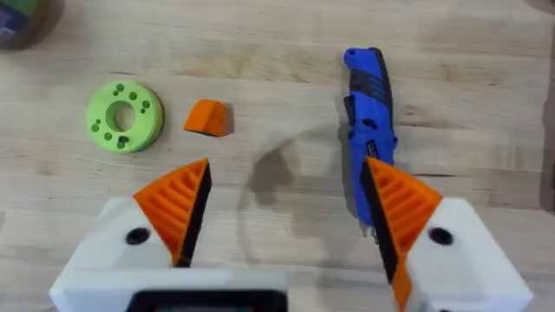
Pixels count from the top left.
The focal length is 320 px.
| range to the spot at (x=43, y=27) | 0.412 metres |
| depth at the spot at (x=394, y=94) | 0.391 metres |
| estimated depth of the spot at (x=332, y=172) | 0.392 metres |
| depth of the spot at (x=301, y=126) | 0.395 metres |
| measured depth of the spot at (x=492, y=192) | 0.385 metres |
